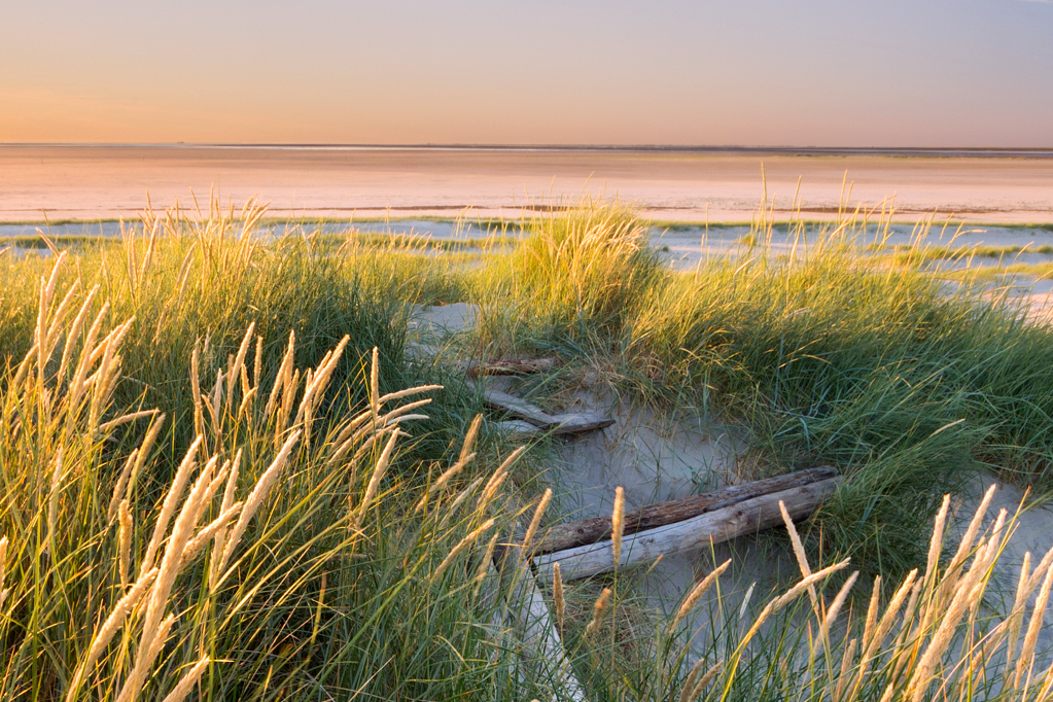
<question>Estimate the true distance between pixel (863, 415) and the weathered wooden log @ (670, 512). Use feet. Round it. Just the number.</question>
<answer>4</answer>
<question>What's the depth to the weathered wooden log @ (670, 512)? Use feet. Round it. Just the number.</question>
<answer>13</answer>
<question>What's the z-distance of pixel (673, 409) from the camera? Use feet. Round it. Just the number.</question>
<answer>16</answer>
